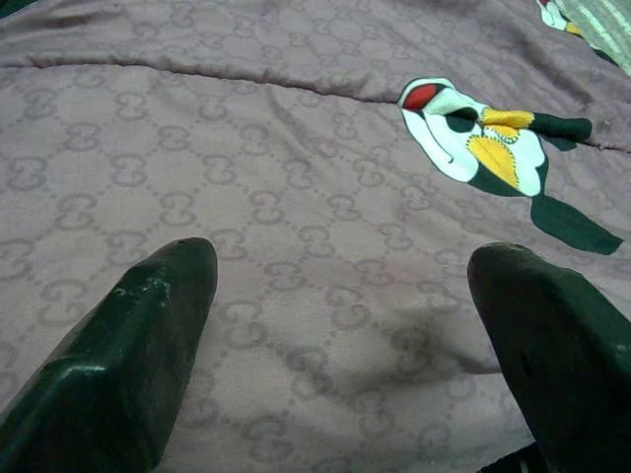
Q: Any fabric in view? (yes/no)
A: Yes
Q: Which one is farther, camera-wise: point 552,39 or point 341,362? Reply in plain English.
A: I think point 552,39.
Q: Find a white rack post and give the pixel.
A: I can't see the white rack post here.
